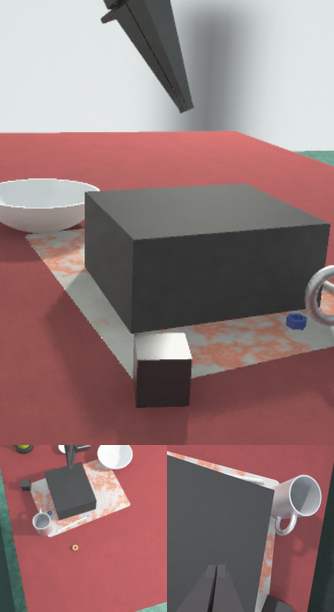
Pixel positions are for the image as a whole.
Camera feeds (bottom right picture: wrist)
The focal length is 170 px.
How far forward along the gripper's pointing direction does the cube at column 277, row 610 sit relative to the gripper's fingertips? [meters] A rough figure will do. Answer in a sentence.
The fingertips would come level with the cube at column 277, row 610 after a forward move of 0.13 meters.
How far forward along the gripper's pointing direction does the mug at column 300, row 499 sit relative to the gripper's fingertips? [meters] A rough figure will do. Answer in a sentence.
The fingertips would come level with the mug at column 300, row 499 after a forward move of 0.23 meters.
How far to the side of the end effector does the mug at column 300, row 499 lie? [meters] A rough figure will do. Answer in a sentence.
Compared with the fingertips, the mug at column 300, row 499 sits off to the side by 0.15 meters to the right.
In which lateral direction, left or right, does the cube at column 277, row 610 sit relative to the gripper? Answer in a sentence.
With the gripper as reference, the cube at column 277, row 610 sits to the right.
